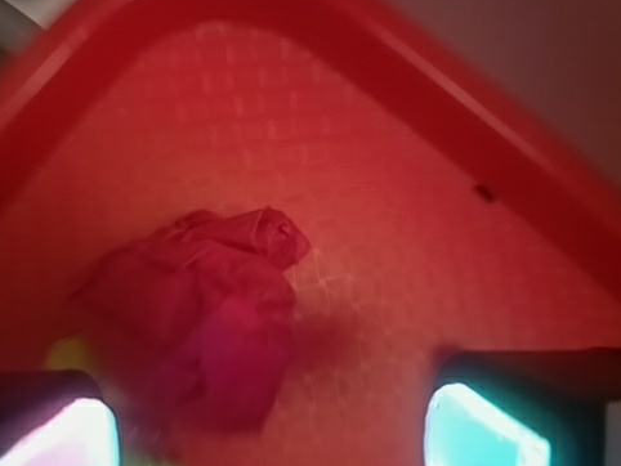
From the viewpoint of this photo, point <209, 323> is 71 mm away.
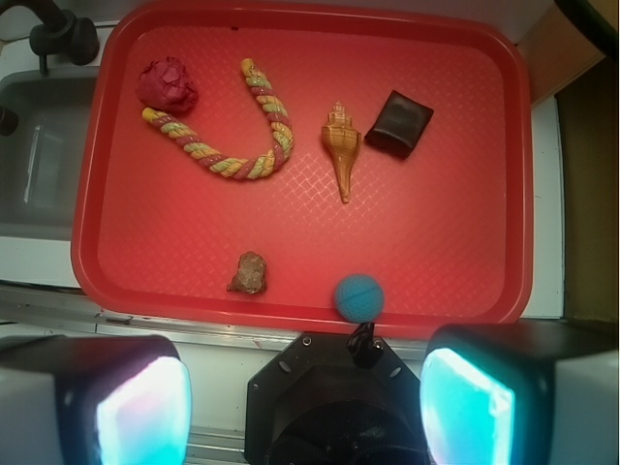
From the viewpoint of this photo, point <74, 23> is 282 mm away.
